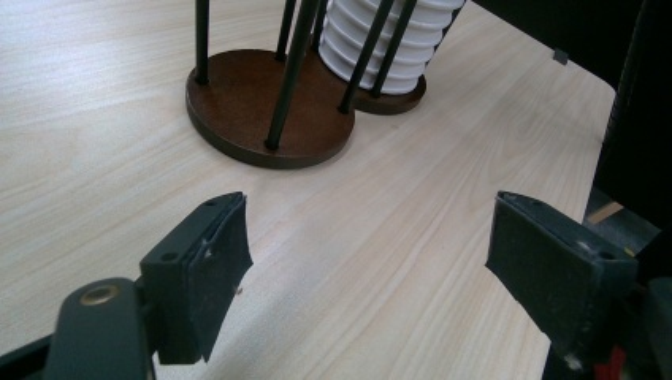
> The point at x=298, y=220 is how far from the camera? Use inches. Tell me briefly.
7.2 in.
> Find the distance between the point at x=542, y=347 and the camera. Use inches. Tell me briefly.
The point at x=542, y=347 sits about 7.1 in away.
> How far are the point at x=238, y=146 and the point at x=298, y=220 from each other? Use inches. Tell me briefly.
It comes to 2.1 in.
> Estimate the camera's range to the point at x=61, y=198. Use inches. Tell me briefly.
Looks like 6.0 in.
